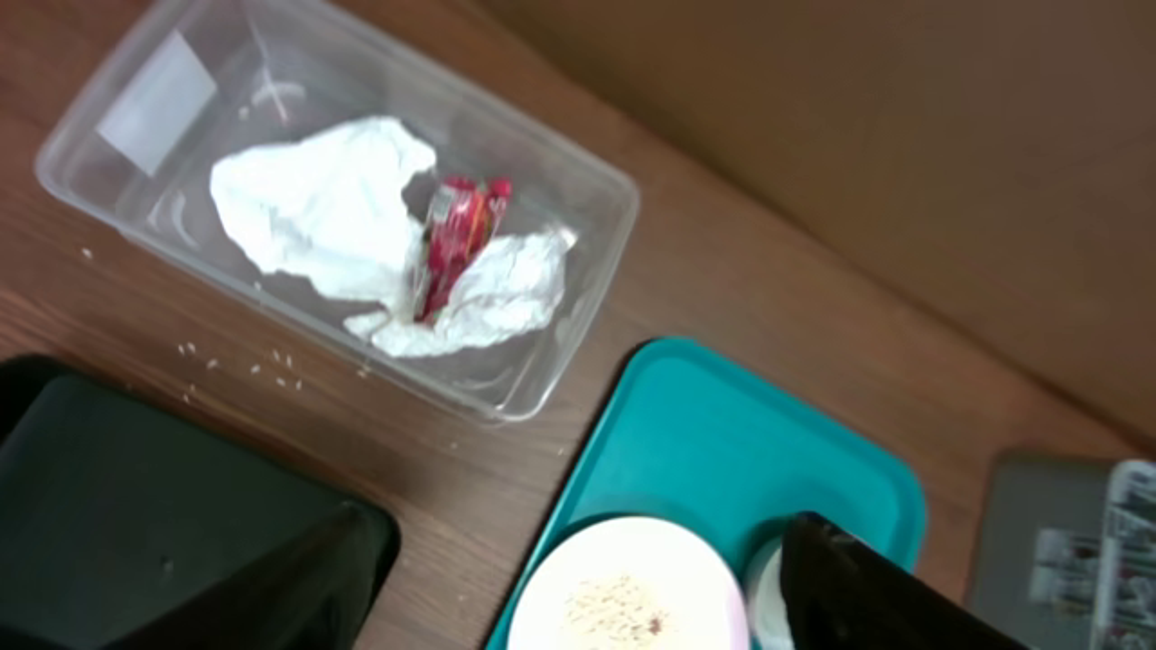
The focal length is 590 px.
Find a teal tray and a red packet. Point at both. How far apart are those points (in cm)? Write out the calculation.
Teal tray: pixel (716, 457), depth ~ 49.3 cm
Red packet: pixel (466, 206), depth ~ 45.3 cm
Gap in the image plane ~ 28.6 cm
Depth gap = 49.3 - 45.3 = 4.0 cm
Distance = sqrt(gap in the image plane**2 + depth gap**2) = sqrt(28.6**2 + 4.0**2) = 28.9 cm
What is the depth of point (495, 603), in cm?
43.3
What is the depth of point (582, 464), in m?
0.458
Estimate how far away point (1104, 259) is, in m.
0.415
